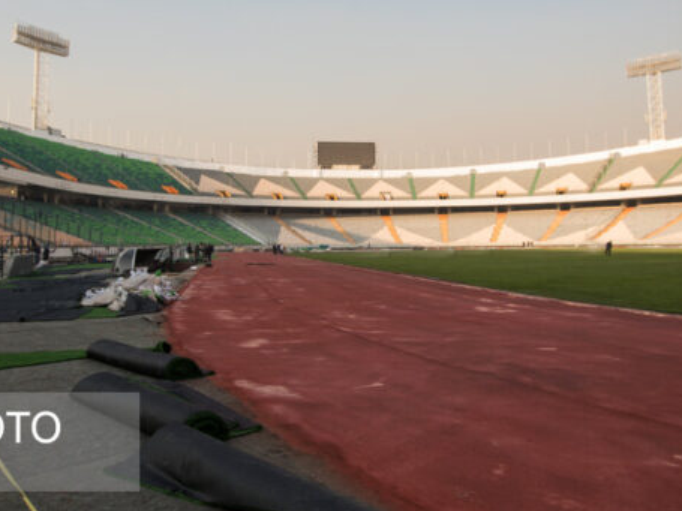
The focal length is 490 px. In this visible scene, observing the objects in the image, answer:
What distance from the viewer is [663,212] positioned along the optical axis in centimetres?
5689

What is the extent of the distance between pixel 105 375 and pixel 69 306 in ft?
24.7

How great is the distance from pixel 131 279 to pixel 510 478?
10.4 metres

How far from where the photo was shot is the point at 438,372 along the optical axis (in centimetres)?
585

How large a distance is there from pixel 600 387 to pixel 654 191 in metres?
61.5

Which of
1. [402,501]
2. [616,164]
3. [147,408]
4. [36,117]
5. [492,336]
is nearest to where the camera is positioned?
[402,501]

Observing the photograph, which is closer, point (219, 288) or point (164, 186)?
point (219, 288)

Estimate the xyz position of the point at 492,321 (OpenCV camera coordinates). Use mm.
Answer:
(2883, 1240, 9732)

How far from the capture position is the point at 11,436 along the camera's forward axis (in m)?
3.67

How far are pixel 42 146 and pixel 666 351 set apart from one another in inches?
2232

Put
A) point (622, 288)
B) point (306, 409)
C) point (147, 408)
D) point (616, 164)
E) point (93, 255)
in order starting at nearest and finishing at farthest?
1. point (147, 408)
2. point (306, 409)
3. point (622, 288)
4. point (93, 255)
5. point (616, 164)

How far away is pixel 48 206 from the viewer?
44.7 metres

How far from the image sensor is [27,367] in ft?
18.6

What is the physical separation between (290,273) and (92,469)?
66.6 ft

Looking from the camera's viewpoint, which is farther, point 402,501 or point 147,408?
point 147,408

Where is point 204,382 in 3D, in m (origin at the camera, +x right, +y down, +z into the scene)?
(-1.50, 1.37, 5.37)

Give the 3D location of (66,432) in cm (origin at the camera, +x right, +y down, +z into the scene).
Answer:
(-210, 134, 372)

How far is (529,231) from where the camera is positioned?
211ft

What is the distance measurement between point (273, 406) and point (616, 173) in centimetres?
6948

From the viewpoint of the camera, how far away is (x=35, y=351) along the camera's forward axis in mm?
6576

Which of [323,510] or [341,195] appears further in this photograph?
[341,195]

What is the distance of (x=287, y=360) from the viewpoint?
6.49 m

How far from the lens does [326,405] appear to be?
184 inches
